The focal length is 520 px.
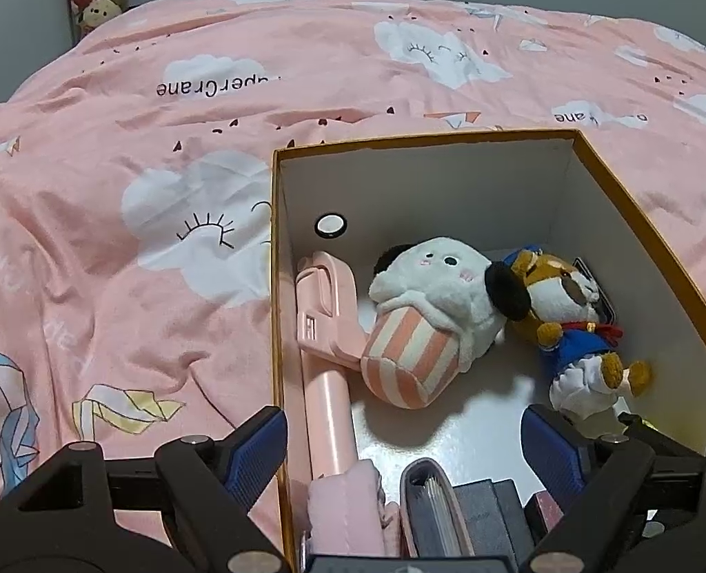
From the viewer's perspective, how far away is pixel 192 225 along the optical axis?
0.458m

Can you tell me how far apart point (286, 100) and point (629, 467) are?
61.2 centimetres

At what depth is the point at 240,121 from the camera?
548 mm

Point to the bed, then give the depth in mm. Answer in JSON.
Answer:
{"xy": [61, 261], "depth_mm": 378}

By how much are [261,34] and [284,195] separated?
522 mm

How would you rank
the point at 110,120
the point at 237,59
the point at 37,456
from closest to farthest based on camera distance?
the point at 37,456, the point at 110,120, the point at 237,59

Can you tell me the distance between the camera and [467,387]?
33.3 centimetres

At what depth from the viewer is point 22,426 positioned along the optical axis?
0.916 ft

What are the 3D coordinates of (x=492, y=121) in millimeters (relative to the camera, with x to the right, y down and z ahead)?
(161, -195, 569)

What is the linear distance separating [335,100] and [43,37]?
6.237 ft

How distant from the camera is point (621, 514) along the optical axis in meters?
0.067

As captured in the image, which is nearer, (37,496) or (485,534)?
(37,496)

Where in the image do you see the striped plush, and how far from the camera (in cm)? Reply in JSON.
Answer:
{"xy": [431, 315], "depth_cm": 30.1}

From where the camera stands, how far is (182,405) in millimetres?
335

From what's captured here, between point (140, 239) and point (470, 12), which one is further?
point (470, 12)

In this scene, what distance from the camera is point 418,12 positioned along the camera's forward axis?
1.022m

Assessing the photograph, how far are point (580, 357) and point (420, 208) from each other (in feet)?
0.535

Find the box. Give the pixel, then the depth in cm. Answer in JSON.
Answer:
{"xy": [660, 251], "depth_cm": 26.1}

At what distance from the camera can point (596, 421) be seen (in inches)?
11.95

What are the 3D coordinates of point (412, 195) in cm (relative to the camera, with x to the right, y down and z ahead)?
(4.3, -6.7, 37.4)
